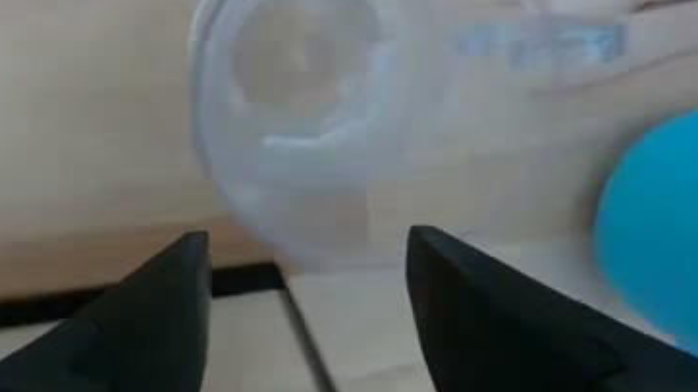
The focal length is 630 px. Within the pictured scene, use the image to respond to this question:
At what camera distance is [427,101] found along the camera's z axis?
21.5 cm

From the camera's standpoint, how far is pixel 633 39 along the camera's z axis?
230mm

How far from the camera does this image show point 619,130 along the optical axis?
240 mm

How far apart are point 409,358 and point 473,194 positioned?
0.066 m

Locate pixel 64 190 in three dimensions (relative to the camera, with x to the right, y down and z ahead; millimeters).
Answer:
(-90, -1, 187)

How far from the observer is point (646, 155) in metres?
0.227

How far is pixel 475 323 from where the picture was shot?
0.279 feet

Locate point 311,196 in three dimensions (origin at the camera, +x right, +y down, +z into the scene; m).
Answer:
(-0.013, 0.000, 0.213)

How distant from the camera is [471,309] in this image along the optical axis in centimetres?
8.6

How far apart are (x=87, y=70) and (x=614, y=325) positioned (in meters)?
0.157

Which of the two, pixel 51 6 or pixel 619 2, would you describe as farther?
pixel 619 2

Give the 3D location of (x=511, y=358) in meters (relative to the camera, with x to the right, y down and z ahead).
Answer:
(0.018, 0.018, 0.077)

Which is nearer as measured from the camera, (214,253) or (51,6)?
(51,6)

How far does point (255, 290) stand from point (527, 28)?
0.128m

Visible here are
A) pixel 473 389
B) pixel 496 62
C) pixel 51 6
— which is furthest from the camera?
pixel 496 62

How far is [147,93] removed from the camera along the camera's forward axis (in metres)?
0.186

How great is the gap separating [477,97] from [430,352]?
0.445ft

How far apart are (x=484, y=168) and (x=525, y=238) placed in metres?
0.033

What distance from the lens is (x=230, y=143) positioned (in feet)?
0.652

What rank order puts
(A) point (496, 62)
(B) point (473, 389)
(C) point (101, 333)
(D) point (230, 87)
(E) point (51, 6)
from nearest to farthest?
(C) point (101, 333)
(B) point (473, 389)
(E) point (51, 6)
(D) point (230, 87)
(A) point (496, 62)

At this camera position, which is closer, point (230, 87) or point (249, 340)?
point (230, 87)

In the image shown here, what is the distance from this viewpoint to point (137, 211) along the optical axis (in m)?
0.196

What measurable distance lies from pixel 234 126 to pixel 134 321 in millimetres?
134
